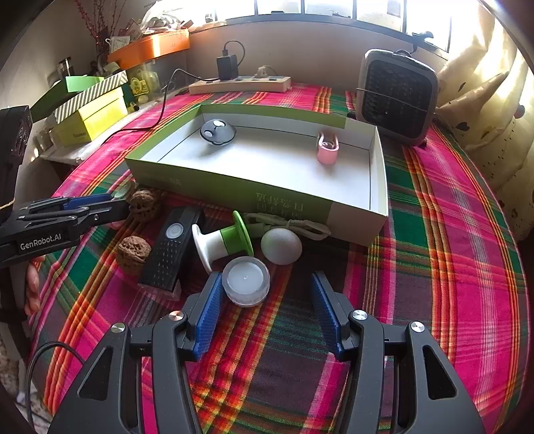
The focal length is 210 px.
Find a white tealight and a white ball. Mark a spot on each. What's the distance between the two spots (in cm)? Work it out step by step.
White tealight: at (246, 280), depth: about 10.9 cm
White ball: at (281, 246), depth: about 12.0 cm
Offset across the image: about 2.7 cm
Depth offset = 12.0 - 10.9 = 1.1 cm
Total distance = sqrt(offset across the image^2 + depth offset^2) = sqrt(2.7^2 + 1.1^2) = 2.9 cm
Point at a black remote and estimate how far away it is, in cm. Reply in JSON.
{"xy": [170, 250], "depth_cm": 11.8}
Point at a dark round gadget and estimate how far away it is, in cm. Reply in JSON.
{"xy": [218, 132], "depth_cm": 22.0}
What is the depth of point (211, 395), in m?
0.081
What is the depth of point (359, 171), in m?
0.190
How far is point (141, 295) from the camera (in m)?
0.120
